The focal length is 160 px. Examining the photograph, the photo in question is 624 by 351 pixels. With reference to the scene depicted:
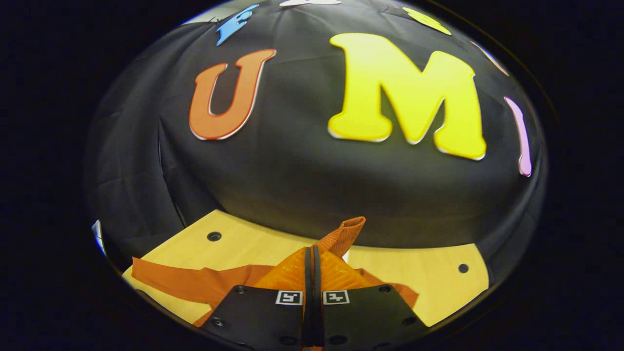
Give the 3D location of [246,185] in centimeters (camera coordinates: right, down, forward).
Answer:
(-17.9, 1.9, 39.5)

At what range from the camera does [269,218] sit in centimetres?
45.5

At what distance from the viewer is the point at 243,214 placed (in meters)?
0.489

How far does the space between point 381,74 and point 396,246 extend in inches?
20.49

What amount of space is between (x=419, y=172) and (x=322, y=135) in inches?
8.62

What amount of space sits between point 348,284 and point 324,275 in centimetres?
1.9

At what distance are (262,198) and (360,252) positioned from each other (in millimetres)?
339

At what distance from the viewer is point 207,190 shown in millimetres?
470

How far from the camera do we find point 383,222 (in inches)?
13.68

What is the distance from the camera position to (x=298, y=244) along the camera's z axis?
434 millimetres

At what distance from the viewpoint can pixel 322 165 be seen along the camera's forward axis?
317mm

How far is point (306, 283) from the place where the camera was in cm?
7.6

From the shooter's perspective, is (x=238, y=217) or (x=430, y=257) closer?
(x=430, y=257)

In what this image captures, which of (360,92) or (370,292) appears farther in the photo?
(360,92)

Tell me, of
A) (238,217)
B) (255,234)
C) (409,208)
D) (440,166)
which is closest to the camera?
(440,166)

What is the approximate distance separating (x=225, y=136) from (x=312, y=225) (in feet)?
1.180

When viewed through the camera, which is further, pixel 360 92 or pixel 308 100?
pixel 308 100

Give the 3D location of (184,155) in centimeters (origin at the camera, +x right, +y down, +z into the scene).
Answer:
(-45.7, -9.8, 40.4)

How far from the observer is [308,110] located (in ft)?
0.947

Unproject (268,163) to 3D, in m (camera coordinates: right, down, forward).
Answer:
(-0.104, -0.044, 0.349)

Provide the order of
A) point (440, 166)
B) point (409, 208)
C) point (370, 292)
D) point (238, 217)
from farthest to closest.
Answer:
point (238, 217) > point (409, 208) > point (440, 166) > point (370, 292)

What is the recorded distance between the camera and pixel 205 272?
0.262 metres

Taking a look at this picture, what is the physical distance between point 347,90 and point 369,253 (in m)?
0.483
